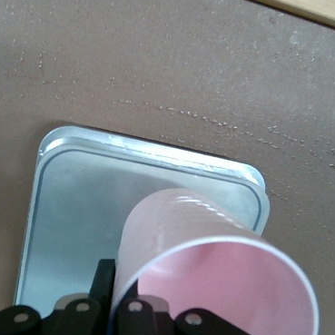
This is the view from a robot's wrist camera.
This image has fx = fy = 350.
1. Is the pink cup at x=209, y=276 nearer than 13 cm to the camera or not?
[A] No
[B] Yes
A
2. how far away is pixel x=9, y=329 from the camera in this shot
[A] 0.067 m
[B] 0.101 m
B
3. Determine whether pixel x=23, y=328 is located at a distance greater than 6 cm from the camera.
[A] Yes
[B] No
A
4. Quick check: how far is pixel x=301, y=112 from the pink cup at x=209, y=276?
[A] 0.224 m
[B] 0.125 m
B
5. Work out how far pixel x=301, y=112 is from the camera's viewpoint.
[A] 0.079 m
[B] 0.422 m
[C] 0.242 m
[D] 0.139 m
C
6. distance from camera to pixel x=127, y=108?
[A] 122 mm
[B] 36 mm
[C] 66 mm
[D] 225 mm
D
